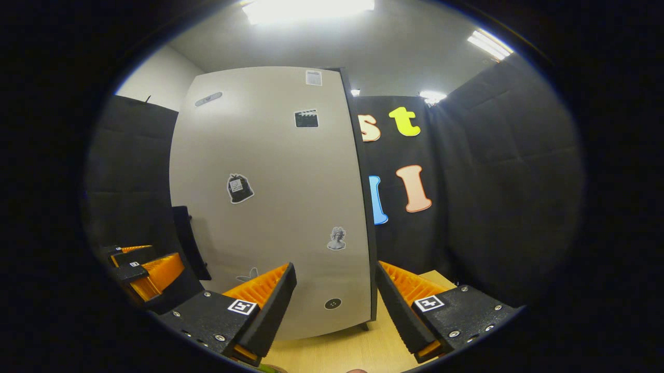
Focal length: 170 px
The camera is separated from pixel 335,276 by 272 millimeters.
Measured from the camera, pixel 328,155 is 282 millimeters away.
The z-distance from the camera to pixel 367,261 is 296 millimeters.
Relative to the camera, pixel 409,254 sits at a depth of 774 millimeters.
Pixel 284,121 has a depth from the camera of 255 millimeters.
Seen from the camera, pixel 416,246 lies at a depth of 786 millimeters.
